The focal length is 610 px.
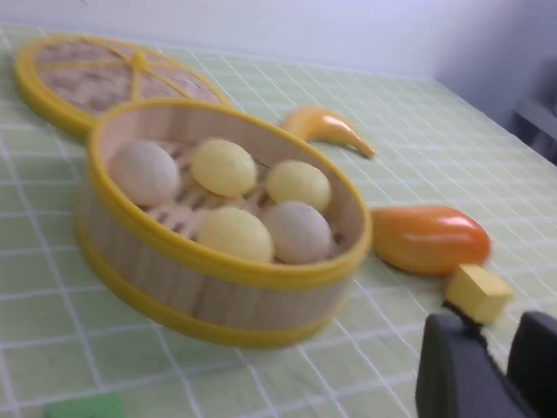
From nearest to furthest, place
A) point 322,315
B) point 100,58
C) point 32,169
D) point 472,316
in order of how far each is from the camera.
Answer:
point 322,315 → point 32,169 → point 472,316 → point 100,58

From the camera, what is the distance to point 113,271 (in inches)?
15.71

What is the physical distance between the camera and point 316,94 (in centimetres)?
86.8

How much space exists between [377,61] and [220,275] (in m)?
0.753

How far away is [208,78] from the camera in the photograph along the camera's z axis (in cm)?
76.1

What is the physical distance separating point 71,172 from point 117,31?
1.064ft

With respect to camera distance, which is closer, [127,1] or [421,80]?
[127,1]

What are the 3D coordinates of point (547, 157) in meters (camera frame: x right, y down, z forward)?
(0.570, -0.109, 1.324)

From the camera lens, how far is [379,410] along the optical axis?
1.326 ft

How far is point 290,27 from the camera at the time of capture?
2.940 ft

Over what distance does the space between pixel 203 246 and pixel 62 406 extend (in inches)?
5.61

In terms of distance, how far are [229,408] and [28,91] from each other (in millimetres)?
344

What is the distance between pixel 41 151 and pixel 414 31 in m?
0.736

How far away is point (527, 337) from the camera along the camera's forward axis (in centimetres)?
10.8

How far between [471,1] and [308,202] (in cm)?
75.1

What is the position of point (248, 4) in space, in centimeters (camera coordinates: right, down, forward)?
(-4.2, -28.0, 83.2)

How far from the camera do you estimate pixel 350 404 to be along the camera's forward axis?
0.399m

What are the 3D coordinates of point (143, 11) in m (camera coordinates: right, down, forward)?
(-0.168, -0.247, 0.755)

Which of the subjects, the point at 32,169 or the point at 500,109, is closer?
the point at 32,169

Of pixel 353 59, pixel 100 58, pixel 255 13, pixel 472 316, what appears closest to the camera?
pixel 472 316

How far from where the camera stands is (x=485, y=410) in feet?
0.283

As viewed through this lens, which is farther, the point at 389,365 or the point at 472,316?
the point at 472,316

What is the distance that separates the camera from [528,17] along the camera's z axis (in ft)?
3.899
